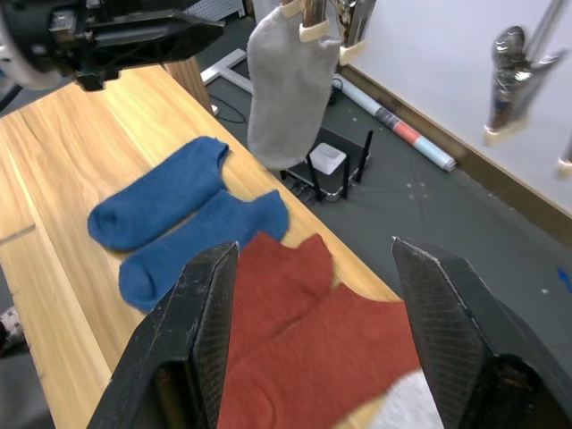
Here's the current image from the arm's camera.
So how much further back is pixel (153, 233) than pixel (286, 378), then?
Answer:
91 millimeters
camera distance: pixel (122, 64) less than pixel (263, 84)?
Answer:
Yep
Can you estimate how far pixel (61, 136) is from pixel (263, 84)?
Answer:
323 millimeters
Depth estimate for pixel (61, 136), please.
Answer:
471 millimeters
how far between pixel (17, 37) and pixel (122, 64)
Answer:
51 millimeters
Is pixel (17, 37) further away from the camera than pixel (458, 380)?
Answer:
Yep
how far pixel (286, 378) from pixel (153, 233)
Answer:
202 millimeters
